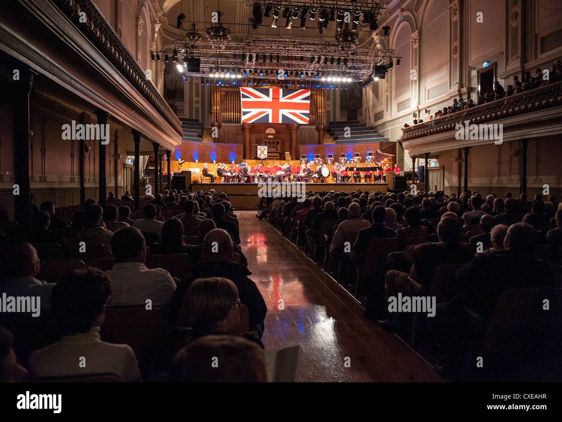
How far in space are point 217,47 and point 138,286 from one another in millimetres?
16577

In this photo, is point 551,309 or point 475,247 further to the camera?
point 475,247

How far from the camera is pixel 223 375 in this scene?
99cm

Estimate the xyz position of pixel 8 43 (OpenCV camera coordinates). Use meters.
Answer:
(-2.85, -1.75, 4.13)

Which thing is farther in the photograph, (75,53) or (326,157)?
(326,157)

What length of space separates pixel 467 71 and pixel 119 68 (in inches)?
523

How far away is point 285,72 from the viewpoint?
2016 cm

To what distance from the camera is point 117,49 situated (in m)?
7.45

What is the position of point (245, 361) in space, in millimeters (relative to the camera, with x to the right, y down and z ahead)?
(-91, 386, 1010)

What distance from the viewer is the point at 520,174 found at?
12.6 metres

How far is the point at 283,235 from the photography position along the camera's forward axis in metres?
9.99

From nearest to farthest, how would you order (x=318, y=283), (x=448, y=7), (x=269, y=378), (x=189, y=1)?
1. (x=269, y=378)
2. (x=318, y=283)
3. (x=448, y=7)
4. (x=189, y=1)

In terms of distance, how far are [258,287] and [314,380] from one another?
257 cm

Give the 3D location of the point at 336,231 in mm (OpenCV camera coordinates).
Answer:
(738, 270, 5221)

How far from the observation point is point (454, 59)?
16129 mm

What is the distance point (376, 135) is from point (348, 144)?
173 cm

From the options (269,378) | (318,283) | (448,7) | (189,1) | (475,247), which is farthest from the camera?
(189,1)

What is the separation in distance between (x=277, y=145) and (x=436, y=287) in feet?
75.5

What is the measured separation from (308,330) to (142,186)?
1571cm

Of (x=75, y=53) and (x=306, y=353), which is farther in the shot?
(x=75, y=53)

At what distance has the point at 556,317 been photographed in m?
2.15

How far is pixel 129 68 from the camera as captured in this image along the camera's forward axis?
27.0 ft

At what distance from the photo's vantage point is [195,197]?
9246mm
